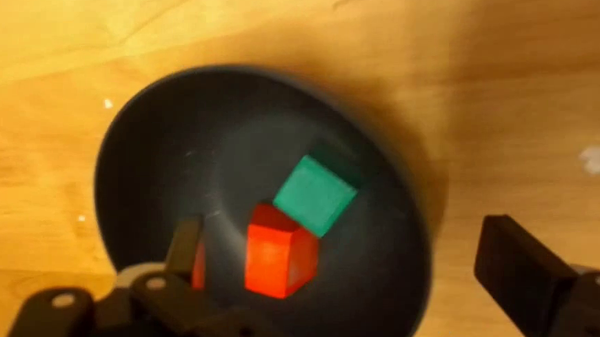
### depth of the bowl located at 237,118
(in centimeters) Leave out the unit.
27.4

### Estimate how far from the lens the green block located at 316,195 is. (in centimeters) Leave out the unit.
25.8

### Please tell me the depth of pixel 390,108 as seen from the camera. (in centimeters) Leave out the unit.
25.2

### What depth does the camera see the red block located at 281,256 at? (in centimeters) Leave out the unit.
26.5

### the depth at pixel 470,139? (in centimeters) Leave out the unit.
24.6

### Tell me if pixel 521,164 is farther away than pixel 278,319.
No

### closest to cam between pixel 490,75 and pixel 458,284?
pixel 490,75

